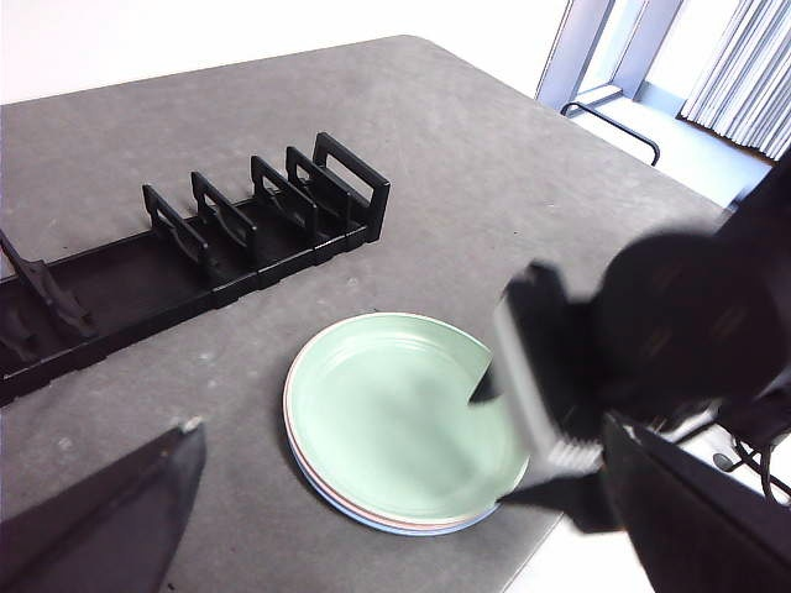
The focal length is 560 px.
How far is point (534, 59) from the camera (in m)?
1.677
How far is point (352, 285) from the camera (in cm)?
60.0
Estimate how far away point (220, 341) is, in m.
0.510
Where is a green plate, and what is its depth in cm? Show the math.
Position in the image: (383, 423)
Edges: (362, 316), (437, 523)
Size in pixels = sqrt((437 - 362)^2 + (523 - 316)^2) = 220 px
Actual size: about 19.1 cm
Distance from the camera = focal length * actual size / size in pixels = 560 * 19.1 / 220 = 48.6 cm
